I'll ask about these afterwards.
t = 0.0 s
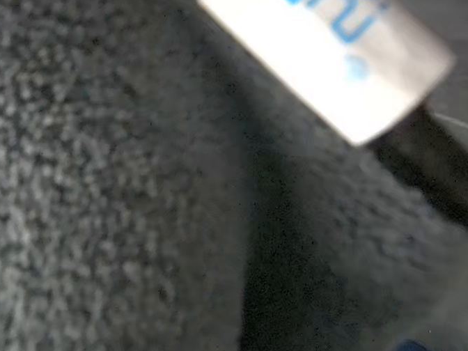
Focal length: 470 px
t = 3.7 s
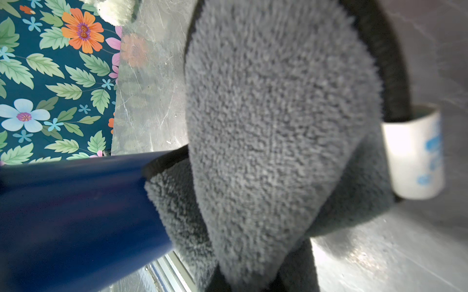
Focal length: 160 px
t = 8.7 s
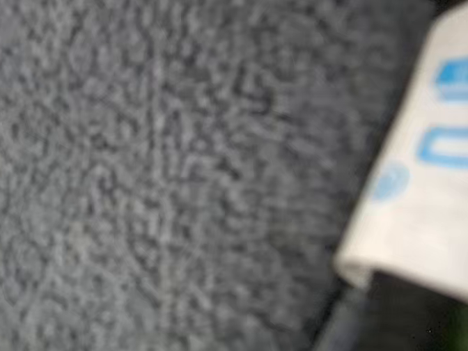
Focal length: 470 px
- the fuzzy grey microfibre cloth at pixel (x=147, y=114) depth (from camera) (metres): 0.049
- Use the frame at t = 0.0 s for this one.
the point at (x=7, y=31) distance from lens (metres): 0.048
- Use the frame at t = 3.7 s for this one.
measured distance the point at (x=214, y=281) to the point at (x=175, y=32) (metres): 0.354
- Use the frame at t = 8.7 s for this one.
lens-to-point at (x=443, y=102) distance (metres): 0.056
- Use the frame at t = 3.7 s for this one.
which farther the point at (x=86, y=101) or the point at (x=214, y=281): point at (x=86, y=101)
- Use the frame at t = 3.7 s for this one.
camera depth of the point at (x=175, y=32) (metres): 0.300
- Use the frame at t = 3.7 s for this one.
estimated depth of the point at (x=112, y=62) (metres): 0.546
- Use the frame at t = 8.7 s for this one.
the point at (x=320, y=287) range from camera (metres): 0.056
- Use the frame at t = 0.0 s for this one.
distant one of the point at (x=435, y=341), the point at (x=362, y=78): point at (x=435, y=341)
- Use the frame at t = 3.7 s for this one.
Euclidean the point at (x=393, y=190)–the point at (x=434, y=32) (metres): 0.112
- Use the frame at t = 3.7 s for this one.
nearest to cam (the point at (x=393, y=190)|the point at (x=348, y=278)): point at (x=393, y=190)
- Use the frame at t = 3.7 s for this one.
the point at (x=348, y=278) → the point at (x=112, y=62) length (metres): 0.748
